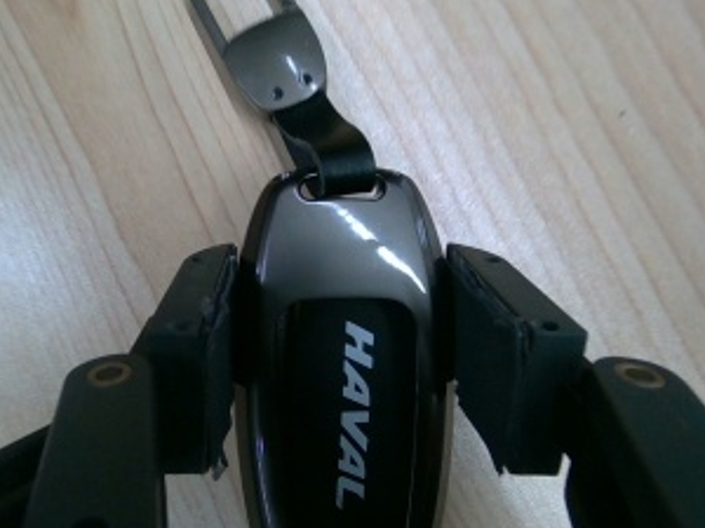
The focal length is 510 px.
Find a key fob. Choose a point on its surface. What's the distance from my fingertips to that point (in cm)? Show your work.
Where the fingertips would meet: pixel (338, 285), depth ≈ 11.2 cm
Key fob: pixel (341, 367), depth ≈ 8.4 cm
Ahead = object depth - fingertip depth = 8.4 - 11.2 = -2.8 cm
Right of the fingertips ≈ -0.2 cm
Down from the fingertips ≈ 1.2 cm
Straight-line distance = √(ahead² + right² + down²) = √((-2.8)² + (-0.2)² + 1.2²) = 3.1 cm
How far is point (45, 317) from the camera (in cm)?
11.8
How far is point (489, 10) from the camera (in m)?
0.119
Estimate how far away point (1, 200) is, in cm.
12.1
